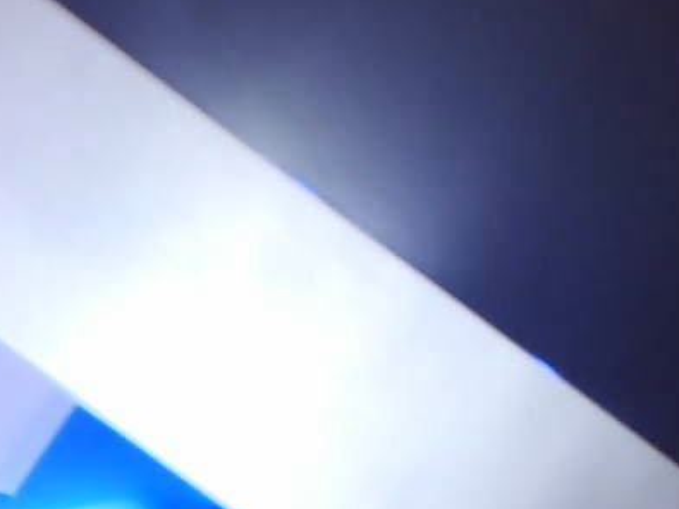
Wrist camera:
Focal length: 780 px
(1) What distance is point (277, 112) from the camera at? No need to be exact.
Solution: Roughly 5in.
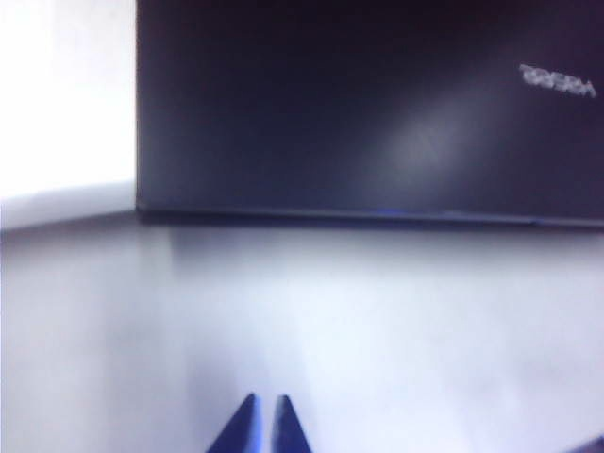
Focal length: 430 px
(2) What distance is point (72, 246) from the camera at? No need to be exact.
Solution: Roughly 7in.
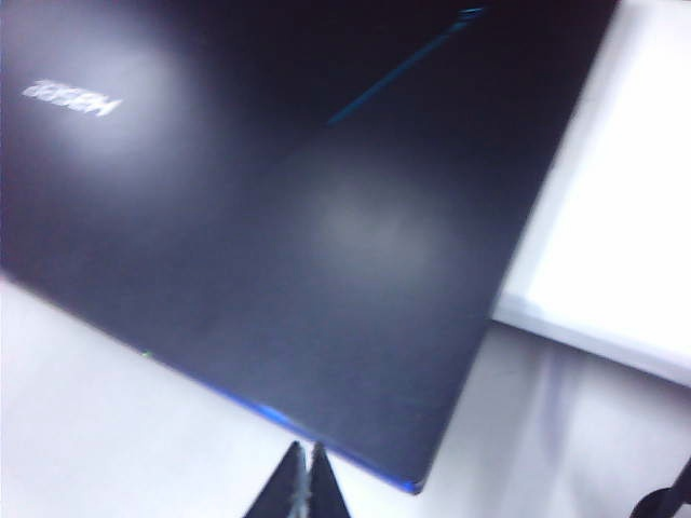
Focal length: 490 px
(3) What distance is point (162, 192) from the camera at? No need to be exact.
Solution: Roughly 6in.
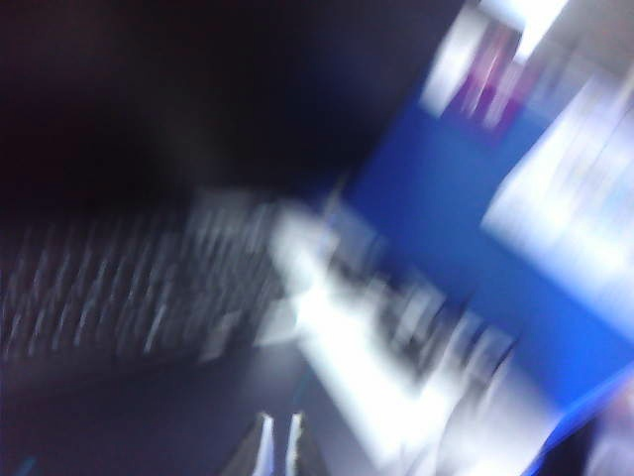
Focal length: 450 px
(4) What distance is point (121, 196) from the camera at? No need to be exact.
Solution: Roughly 17in.
